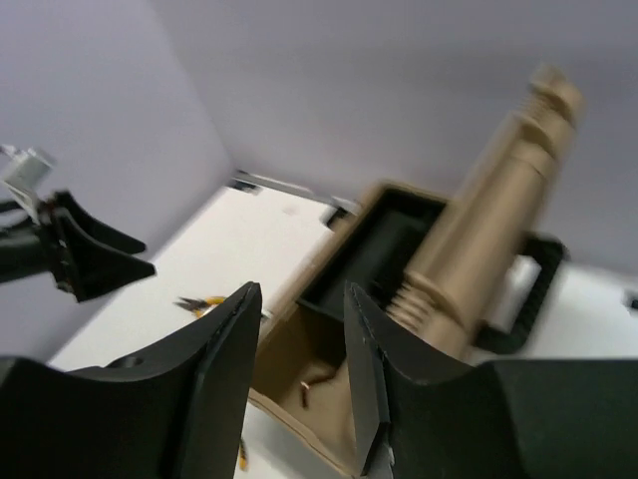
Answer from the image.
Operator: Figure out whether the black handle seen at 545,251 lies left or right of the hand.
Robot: right
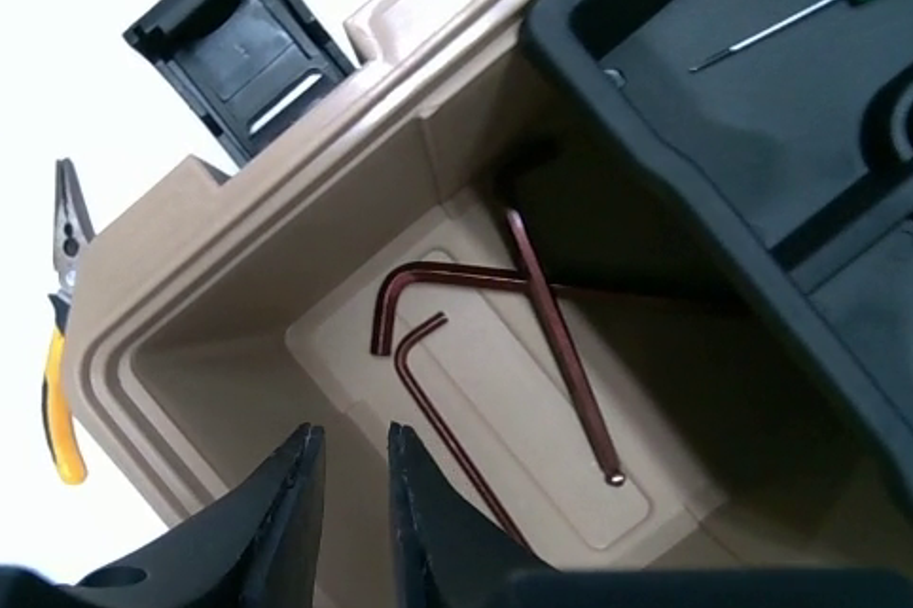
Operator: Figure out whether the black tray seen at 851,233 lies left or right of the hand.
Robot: right
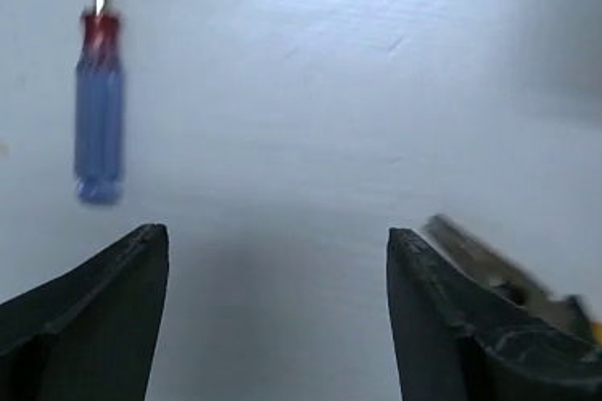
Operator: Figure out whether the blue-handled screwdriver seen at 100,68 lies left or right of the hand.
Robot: left
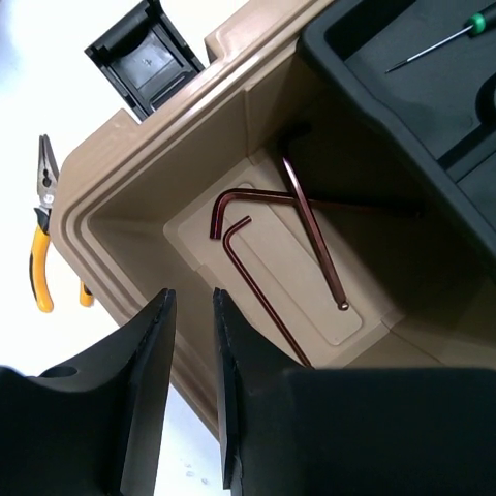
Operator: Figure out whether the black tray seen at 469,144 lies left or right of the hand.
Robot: right
